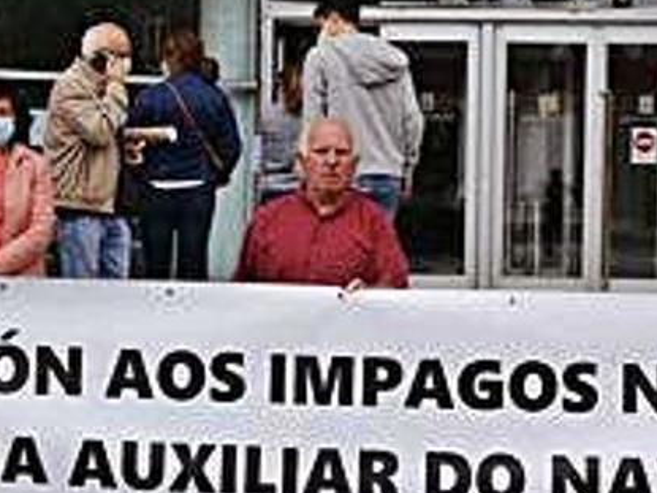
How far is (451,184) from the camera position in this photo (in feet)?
57.8

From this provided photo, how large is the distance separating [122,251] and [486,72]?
789 cm

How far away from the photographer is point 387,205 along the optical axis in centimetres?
1186

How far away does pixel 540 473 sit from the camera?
7.23 meters

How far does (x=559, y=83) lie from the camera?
17658mm

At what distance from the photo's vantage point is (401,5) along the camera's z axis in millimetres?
17455

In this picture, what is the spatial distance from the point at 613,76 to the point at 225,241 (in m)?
3.58

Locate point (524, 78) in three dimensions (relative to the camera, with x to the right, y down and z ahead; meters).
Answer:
(1.67, -1.43, 17.63)

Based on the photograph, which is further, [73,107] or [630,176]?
[630,176]

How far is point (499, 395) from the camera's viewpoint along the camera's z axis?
7231mm

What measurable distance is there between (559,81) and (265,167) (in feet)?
17.1

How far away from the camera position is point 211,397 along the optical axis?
7.24 metres

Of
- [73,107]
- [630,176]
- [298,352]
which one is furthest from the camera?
[630,176]

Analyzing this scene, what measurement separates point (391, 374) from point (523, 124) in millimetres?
10650

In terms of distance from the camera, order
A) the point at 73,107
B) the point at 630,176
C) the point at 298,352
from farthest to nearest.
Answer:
the point at 630,176, the point at 73,107, the point at 298,352

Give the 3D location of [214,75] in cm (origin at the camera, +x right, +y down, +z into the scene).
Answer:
(-66, -99, 1185)

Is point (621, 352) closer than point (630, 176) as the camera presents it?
Yes

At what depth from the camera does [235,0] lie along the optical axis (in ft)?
56.3

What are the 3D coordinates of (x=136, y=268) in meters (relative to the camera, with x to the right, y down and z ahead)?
(-1.05, 0.12, 11.32)

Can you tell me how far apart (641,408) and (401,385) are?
84 cm

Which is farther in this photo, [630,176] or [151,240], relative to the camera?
[630,176]

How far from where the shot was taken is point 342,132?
741cm

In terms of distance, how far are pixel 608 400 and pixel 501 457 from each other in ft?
1.39
